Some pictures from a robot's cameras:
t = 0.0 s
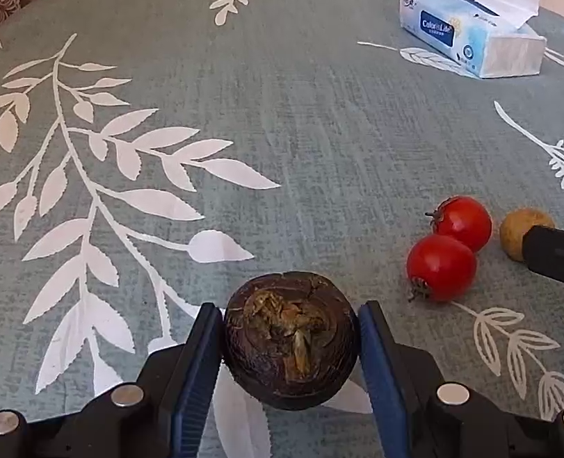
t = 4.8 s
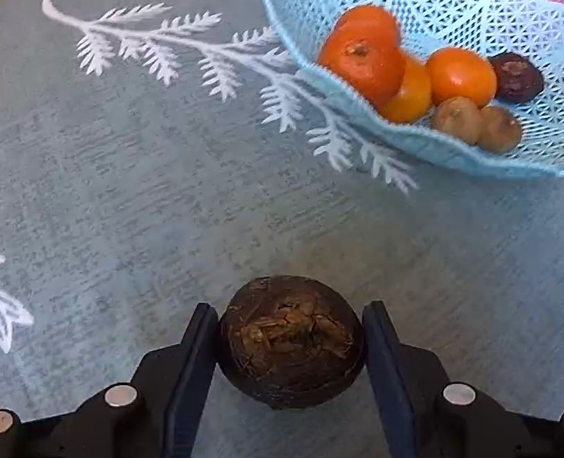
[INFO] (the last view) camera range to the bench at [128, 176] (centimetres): 17.4
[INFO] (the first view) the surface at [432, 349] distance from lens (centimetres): 15.4
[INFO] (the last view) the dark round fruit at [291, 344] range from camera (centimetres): 10.1
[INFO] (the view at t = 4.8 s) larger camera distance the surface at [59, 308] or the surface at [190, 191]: surface at [190, 191]
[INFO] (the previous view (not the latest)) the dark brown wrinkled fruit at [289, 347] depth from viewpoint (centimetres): 10.8
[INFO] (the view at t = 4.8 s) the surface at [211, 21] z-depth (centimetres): 24.6
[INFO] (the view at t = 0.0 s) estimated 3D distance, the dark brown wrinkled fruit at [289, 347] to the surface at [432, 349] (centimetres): 7.4
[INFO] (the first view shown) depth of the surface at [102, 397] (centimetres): 7.5
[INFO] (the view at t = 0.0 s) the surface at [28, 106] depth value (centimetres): 24.6
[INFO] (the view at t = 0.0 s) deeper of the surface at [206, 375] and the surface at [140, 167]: surface at [140, 167]
